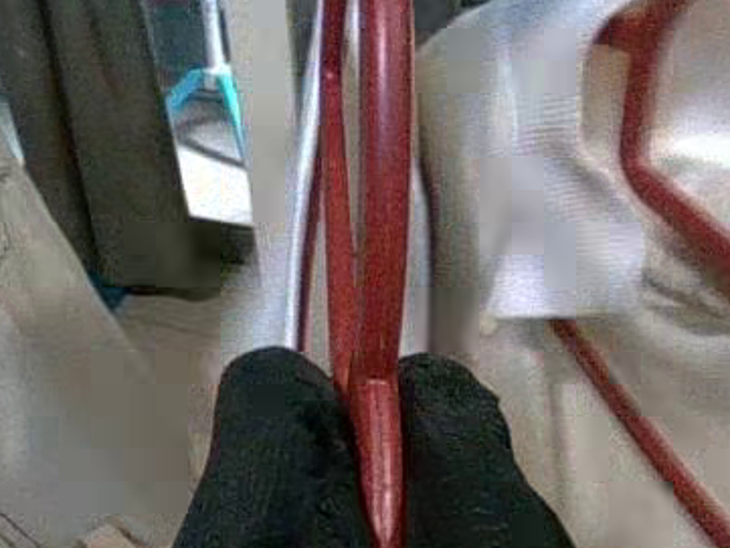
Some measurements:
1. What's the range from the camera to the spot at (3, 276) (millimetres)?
359mm
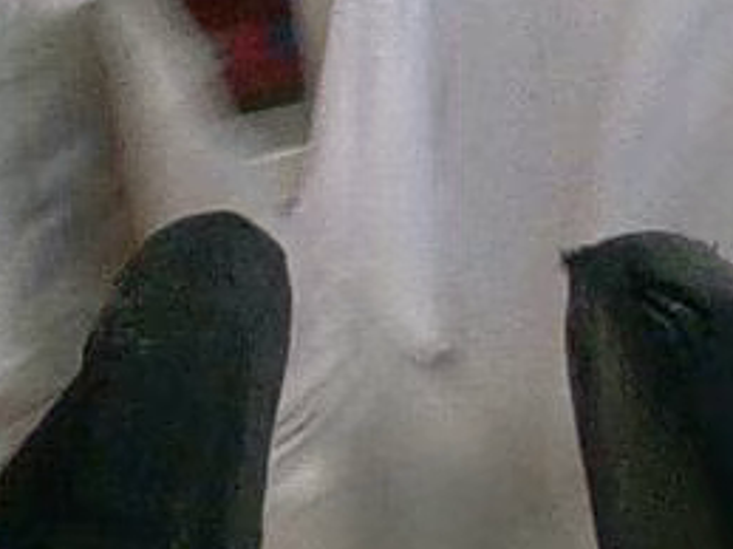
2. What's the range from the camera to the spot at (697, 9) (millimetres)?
319mm
